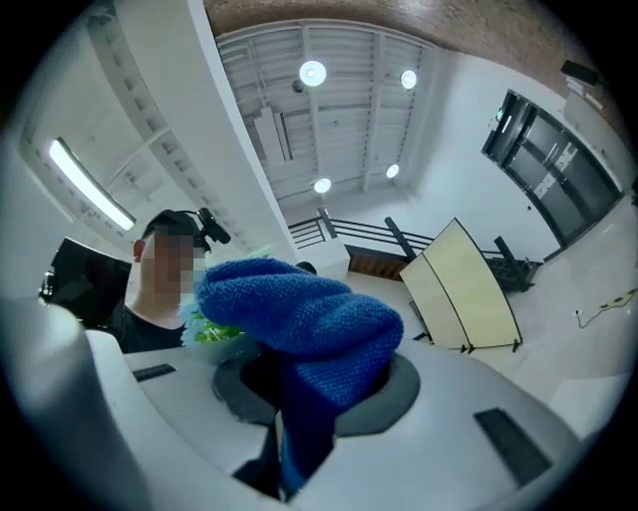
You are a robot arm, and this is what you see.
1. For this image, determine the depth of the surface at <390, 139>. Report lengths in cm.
445.8cm
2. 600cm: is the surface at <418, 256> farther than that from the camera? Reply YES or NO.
NO
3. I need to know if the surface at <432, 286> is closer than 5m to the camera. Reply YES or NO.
YES
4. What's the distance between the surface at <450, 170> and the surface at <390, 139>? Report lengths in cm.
236.3cm
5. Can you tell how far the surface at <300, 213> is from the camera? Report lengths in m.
5.773m
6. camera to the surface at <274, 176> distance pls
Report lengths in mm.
4635mm
